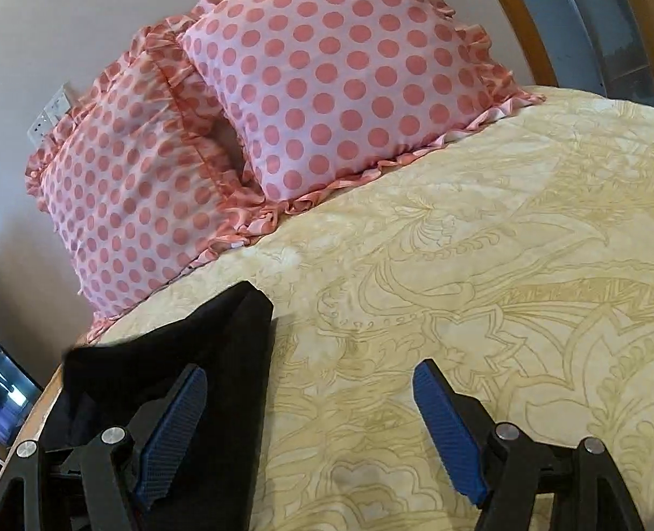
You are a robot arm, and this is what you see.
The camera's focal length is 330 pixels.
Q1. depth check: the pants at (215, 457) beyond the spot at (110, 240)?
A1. no

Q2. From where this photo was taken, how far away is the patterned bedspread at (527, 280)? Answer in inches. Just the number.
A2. 6.4

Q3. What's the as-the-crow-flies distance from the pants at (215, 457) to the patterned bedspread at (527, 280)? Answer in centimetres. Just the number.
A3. 19.8

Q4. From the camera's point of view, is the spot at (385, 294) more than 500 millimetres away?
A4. no

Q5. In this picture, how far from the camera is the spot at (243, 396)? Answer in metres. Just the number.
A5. 0.185

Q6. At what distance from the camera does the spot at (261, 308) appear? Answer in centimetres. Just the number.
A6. 24.9

